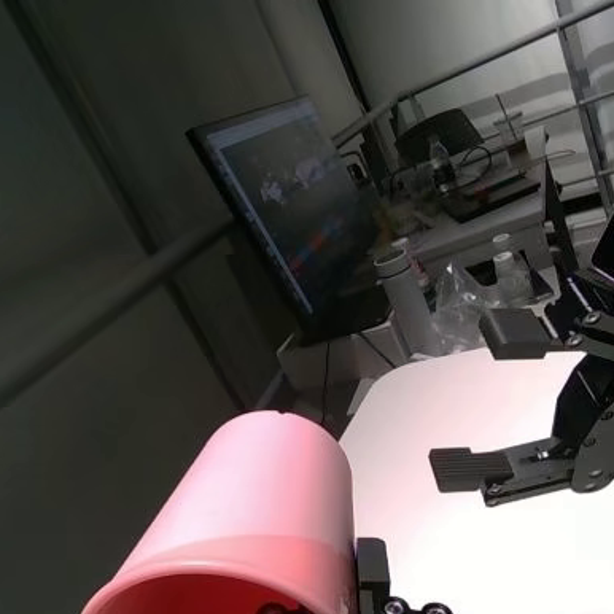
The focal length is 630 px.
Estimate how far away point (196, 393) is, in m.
1.391
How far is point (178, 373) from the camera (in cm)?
135.2
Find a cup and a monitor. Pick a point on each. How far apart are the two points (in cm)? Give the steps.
Cup: pixel (252, 532), depth: about 13.8 cm
Monitor: pixel (274, 163), depth: about 114.2 cm
Difference across the image: about 43.8 cm
Depth difference = 114.2 - 13.8 = 100.4 cm
Distance = sqrt(difference across the image^2 + depth difference^2) = sqrt(43.8^2 + 100.4^2) = 109.5 cm
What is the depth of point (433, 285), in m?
1.209
